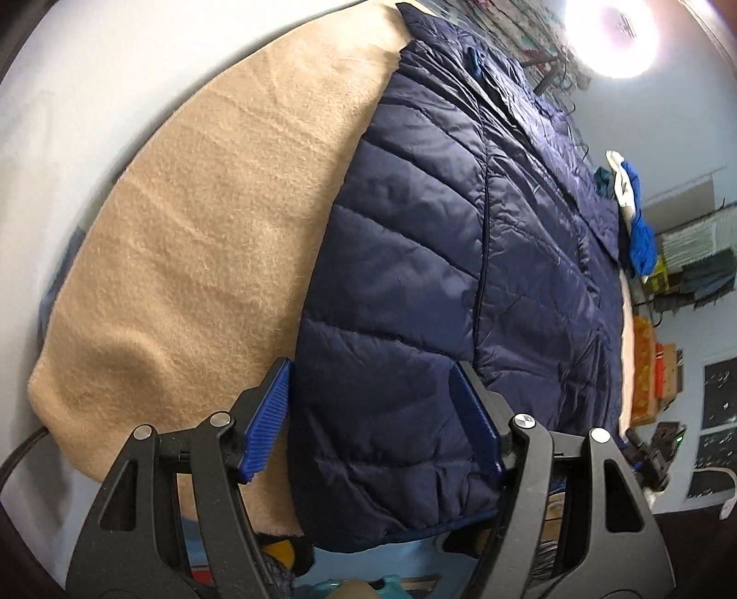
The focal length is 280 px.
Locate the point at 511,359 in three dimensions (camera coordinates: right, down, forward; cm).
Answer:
(10.6, 5.3, 18.5)

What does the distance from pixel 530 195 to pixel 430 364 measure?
22.9cm

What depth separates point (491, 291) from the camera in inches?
7.06

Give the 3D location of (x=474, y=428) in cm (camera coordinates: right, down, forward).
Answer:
(3.6, 4.8, 8.1)

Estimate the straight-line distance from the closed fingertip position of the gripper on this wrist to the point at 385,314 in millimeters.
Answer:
26

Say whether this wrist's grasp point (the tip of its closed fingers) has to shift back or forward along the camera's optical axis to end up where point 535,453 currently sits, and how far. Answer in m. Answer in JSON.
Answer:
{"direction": "back", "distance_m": 0.075}

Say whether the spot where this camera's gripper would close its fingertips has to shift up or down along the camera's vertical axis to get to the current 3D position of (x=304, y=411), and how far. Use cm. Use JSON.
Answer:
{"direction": "down", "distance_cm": 2.2}

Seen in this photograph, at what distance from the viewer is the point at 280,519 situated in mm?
100

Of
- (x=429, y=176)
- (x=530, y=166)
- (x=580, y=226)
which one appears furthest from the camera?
(x=580, y=226)

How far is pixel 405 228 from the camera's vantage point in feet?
0.532

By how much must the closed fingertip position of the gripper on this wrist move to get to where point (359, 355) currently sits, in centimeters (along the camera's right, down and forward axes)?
(-0.5, -0.2, 0.1)

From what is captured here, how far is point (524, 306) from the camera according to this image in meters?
0.196

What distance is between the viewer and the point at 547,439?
59 mm

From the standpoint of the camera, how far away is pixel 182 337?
0.334 ft

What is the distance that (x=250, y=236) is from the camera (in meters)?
0.128

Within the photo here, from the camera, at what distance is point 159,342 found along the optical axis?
9.5 centimetres

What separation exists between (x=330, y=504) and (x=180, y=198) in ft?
0.549

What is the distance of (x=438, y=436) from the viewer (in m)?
0.130

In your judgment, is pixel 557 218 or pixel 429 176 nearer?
pixel 429 176

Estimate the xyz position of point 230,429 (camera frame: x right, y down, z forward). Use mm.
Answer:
(-40, 40, 65)

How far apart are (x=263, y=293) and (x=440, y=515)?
0.528 feet

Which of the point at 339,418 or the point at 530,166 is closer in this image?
the point at 339,418

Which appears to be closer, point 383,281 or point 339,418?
point 339,418

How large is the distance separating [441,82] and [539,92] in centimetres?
58.1

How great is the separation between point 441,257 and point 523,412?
14.1 cm

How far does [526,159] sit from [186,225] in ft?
1.145

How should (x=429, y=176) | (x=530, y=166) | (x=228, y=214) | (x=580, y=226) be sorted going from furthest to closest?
(x=580, y=226), (x=530, y=166), (x=429, y=176), (x=228, y=214)
